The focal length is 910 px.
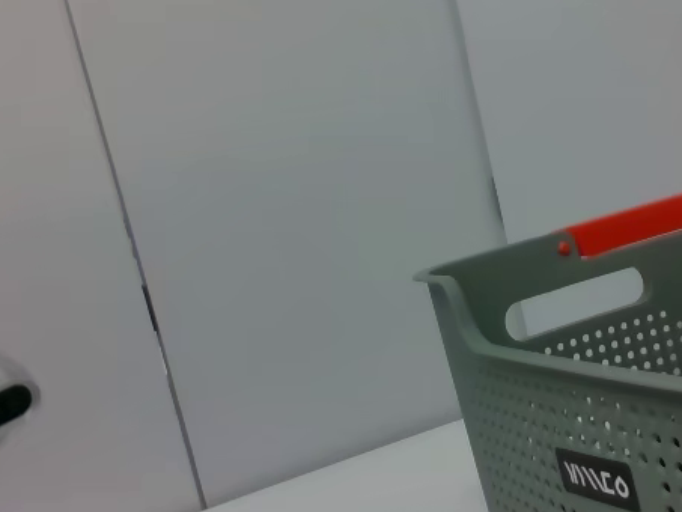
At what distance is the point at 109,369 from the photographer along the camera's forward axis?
845mm

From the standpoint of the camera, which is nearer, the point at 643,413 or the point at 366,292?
the point at 643,413

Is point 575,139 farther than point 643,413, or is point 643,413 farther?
point 575,139

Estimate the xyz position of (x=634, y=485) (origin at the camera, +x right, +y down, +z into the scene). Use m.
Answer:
(0.124, 0.097, 0.384)

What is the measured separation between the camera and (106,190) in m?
0.85

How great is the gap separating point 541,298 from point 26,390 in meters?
0.61

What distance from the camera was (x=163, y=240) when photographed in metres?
0.86

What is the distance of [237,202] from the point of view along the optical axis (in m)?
0.88

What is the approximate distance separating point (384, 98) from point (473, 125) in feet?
0.33

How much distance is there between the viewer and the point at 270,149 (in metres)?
0.89

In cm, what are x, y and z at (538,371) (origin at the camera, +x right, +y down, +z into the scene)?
(9.2, 5.4, 42.3)

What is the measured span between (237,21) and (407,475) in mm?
451

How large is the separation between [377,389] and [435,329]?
88mm

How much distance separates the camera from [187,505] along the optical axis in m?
0.86

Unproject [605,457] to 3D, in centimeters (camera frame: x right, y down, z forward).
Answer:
(11.6, 8.8, 39.8)

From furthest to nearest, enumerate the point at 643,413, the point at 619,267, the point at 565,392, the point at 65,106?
the point at 65,106 > the point at 619,267 > the point at 565,392 > the point at 643,413

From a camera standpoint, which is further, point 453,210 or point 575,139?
point 453,210

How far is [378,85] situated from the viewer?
918 mm

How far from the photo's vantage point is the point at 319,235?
90.3cm

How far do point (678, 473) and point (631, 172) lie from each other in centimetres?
44.4

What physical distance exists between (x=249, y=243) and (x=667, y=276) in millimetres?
405

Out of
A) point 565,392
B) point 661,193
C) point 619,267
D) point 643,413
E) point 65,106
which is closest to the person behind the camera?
point 643,413

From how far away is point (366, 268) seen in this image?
36.11 inches
